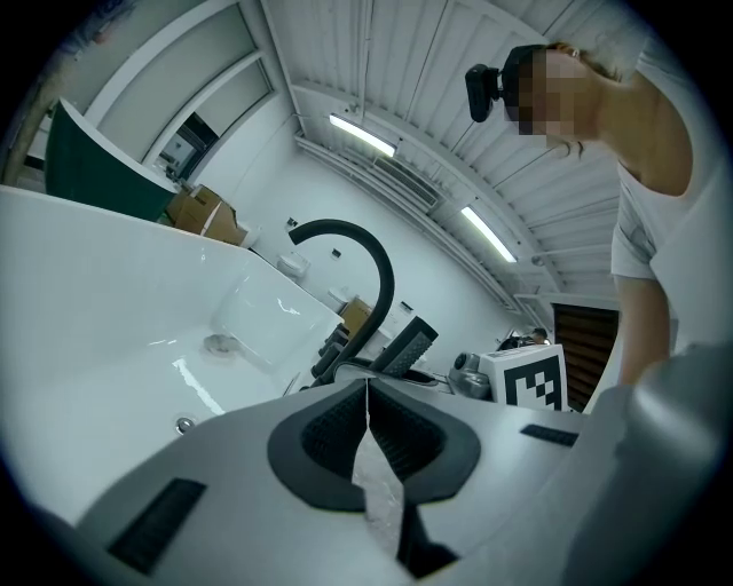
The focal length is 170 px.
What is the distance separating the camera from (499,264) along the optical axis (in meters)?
3.068

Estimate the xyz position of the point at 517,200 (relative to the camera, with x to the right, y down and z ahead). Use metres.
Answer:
(2.001, -1.232, 1.686)

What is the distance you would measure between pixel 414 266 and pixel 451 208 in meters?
1.344

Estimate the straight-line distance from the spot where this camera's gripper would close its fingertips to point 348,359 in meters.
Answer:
0.172

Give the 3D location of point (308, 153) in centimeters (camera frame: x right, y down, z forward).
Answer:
(-128.5, -316.9, 317.7)

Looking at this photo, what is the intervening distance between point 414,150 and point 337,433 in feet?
10.250

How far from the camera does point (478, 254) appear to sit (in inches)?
133.39

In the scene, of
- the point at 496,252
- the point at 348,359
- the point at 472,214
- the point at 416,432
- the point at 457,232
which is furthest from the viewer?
the point at 457,232

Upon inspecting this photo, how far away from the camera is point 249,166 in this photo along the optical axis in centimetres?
241.5

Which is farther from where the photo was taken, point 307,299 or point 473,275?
point 473,275

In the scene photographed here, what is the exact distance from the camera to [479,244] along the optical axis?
3082 mm

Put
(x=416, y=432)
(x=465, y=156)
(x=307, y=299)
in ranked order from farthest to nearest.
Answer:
(x=465, y=156) > (x=307, y=299) > (x=416, y=432)

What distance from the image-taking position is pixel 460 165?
1.752 metres

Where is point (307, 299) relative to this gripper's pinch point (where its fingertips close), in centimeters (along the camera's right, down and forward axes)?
(-35.5, -2.0, 89.4)

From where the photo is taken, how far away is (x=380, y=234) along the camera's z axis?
3438 millimetres

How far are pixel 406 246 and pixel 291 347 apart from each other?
10.297ft

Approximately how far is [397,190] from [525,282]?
312.8 cm

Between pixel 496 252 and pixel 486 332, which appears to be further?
pixel 486 332

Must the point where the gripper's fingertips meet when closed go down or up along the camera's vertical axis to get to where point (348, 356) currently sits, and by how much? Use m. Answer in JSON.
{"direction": "down", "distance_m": 0.050}

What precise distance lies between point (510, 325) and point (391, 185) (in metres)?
4.469

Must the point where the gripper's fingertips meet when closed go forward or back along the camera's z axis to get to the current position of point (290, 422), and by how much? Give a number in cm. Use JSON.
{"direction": "back", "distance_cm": 3.6}

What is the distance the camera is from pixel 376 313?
0.275 meters

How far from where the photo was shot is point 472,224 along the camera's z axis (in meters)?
2.769

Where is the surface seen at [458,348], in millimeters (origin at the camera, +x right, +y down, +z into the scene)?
(2174, 1282, 3664)

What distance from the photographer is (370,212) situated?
340.2 cm

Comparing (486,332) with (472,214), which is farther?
(486,332)

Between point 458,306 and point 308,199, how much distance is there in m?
4.024
